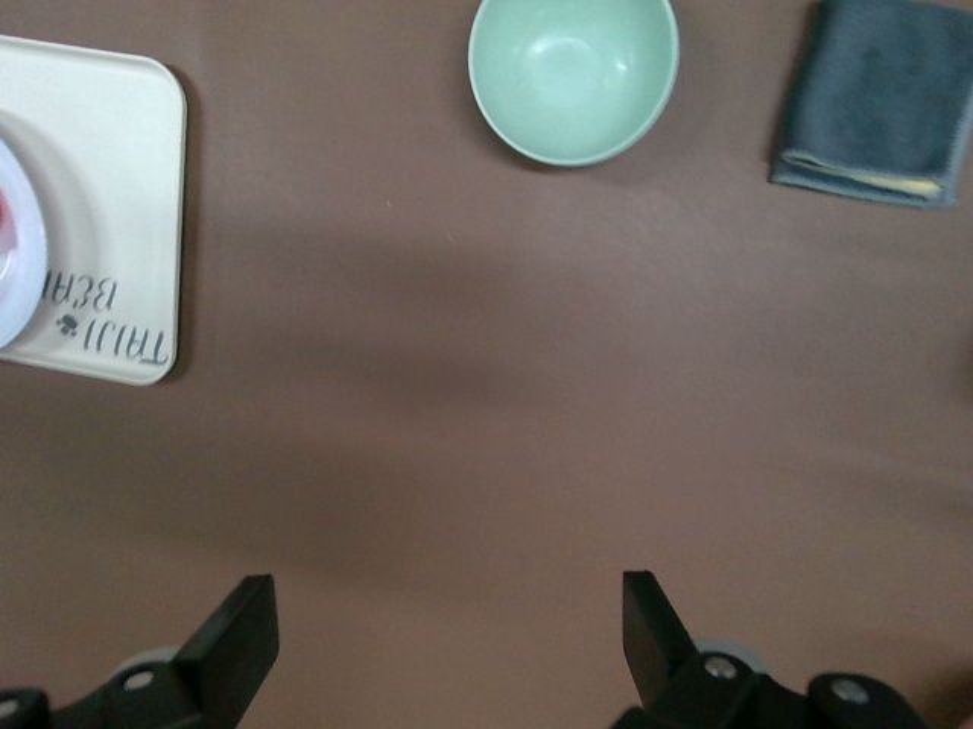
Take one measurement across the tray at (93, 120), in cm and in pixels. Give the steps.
True size: about 26.9 cm
Edge pixels: (92, 50), (92, 375)
Apparent size = 375 - 50 = 325 px
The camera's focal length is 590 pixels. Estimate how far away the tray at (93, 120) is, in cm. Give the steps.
Distance from the camera = focal length * true size / apparent size = 590 * 26.9 / 325 = 48.8 cm
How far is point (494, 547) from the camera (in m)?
0.51
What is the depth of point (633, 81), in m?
0.41
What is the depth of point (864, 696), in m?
0.09
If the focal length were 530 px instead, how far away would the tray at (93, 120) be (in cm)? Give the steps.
Distance from the camera = focal length * true size / apparent size = 530 * 26.9 / 325 = 43.9 cm
